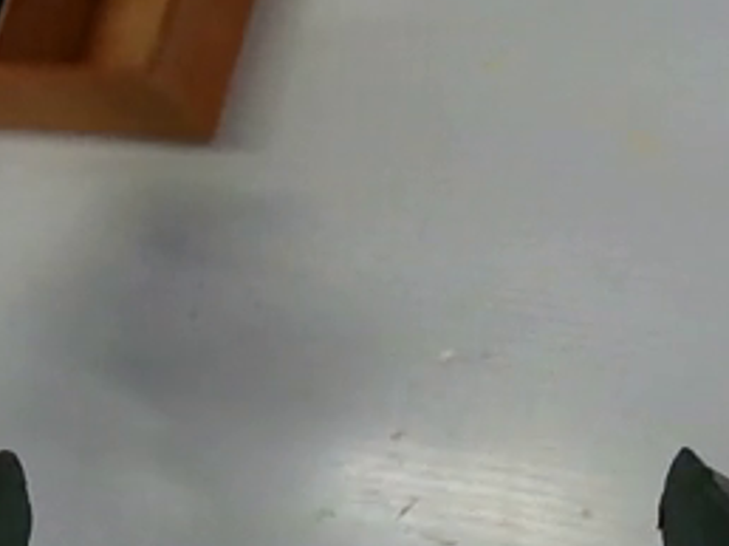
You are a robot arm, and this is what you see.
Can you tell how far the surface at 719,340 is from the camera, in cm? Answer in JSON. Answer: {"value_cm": 36.9}
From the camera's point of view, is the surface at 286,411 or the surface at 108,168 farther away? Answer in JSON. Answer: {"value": "surface at 108,168"}
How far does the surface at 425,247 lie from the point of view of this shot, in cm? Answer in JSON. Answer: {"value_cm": 42.1}
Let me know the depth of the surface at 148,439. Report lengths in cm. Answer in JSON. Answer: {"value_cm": 43.3}
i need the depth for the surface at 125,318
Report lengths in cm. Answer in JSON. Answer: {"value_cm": 45.8}
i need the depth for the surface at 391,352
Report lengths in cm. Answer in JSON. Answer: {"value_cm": 41.0}
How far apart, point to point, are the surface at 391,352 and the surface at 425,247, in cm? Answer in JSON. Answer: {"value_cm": 4.2}
